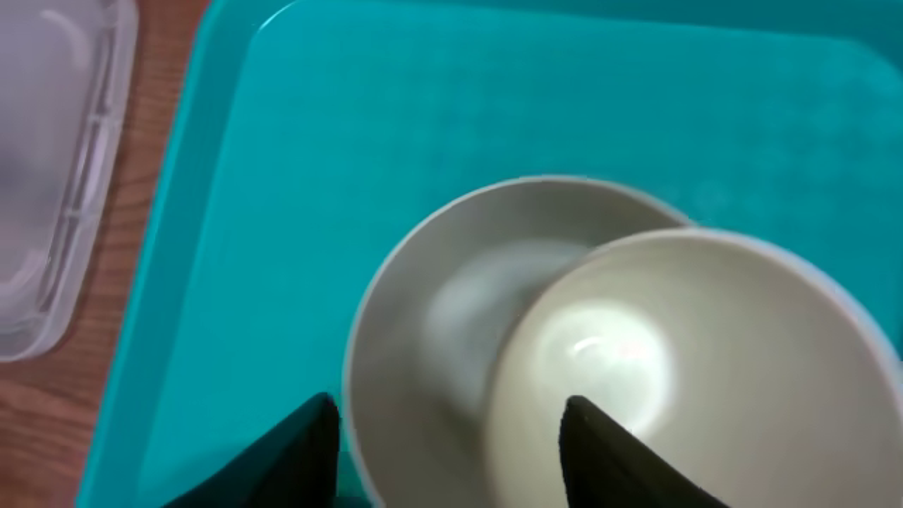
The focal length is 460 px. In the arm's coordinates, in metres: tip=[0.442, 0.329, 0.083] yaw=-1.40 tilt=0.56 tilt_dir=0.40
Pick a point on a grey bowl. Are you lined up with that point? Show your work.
Grey bowl: at (425, 325)
Where the gripper would land: (476, 370)
Error right in the picture ≈ -0.017 m
Error up in the picture ≈ 0.017 m
Picture right, in the arm's axes = (cos(yaw), sin(yaw)) = (cos(-1.40), sin(-1.40)) = (0.170, -0.985)
Picture up, in the arm's axes = (-sin(yaw), cos(yaw)) = (0.985, 0.170)
Move = error right * picture right + error up * picture up = -0.017 * (0.170, -0.985) + 0.017 * (0.985, 0.170) = (0.014, 0.020) m
New position = tip + move = (0.442, 0.329) + (0.014, 0.020) = (0.456, 0.349) m
Distance to move = sqrt(0.014^2 + 0.020^2) = 0.024 m
Lined up (within 0.02 m)? 0.024 >= 0.02, so no
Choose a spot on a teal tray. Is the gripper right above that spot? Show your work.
Teal tray: at (284, 170)
Where the gripper would land: (476, 370)
Error right in the picture ≈ -0.086 m
Error up in the picture ≈ 0.083 m
Picture right, in the arm's axes = (cos(yaw), sin(yaw)) = (cos(-1.40), sin(-1.40)) = (0.170, -0.985)
Picture up, in the arm's axes = (-sin(yaw), cos(yaw)) = (0.985, 0.170)
Move = error right * picture right + error up * picture up = -0.086 * (0.170, -0.985) + 0.083 * (0.985, 0.170) = (0.067, 0.099) m
New position = tip + move = (0.442, 0.329) + (0.067, 0.099) = (0.509, 0.428) m
Distance to move = sqrt(0.067^2 + 0.099^2) = 0.120 m
Lined up (within 0.02 m)? 0.120 >= 0.02, so no
